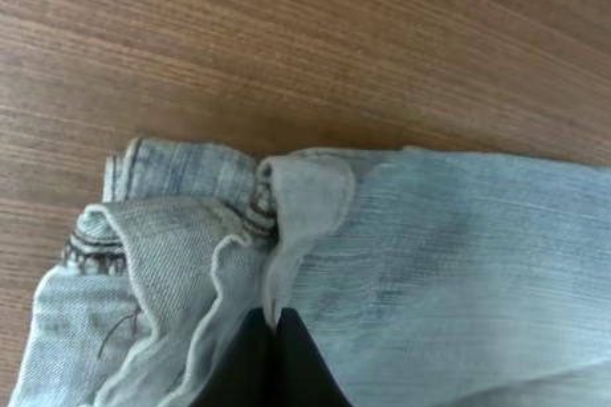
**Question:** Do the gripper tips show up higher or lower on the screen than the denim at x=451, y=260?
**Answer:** Lower

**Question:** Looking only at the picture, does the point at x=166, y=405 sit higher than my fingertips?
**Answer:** Nope

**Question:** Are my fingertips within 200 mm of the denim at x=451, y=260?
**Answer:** Yep

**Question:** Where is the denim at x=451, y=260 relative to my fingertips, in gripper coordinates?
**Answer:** Right by 81 mm, down by 49 mm and forward by 90 mm

